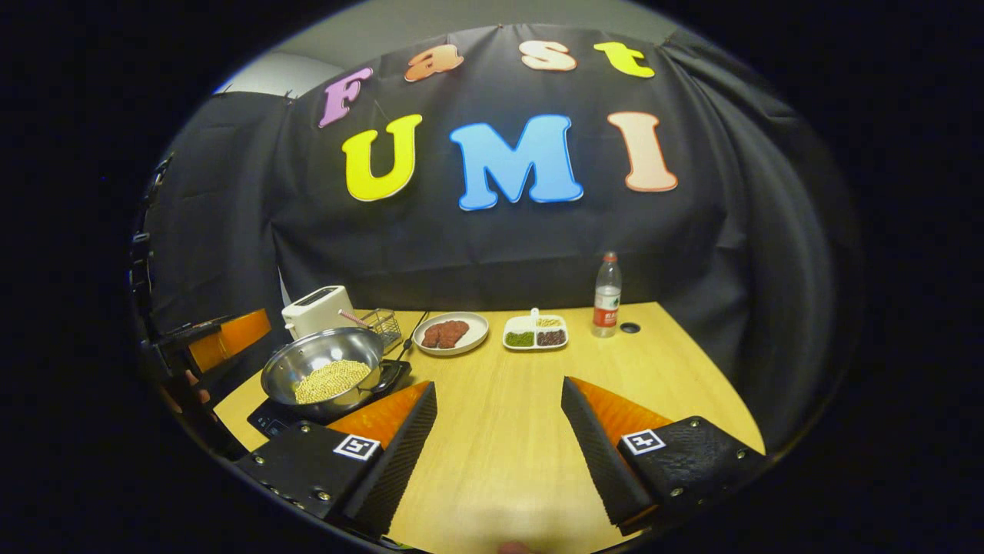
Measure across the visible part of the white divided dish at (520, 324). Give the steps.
True size ≈ 16.2 cm
Edges: (504, 330), (567, 327)
Size in the image = √((567 - 504)² + (330 - 327)²) = 63 px
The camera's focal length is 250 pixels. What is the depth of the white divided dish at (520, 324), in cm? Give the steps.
Distance from the camera = focal length × true size / size in the image = 250 × 16.2 / 63 = 64.3 cm
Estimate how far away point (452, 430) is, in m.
0.340
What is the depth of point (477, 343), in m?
0.572
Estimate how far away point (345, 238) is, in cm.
76.1
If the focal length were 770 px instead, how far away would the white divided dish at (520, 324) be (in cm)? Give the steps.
Distance from the camera = focal length × true size / size in the image = 770 × 16.2 / 63 = 198.0 cm
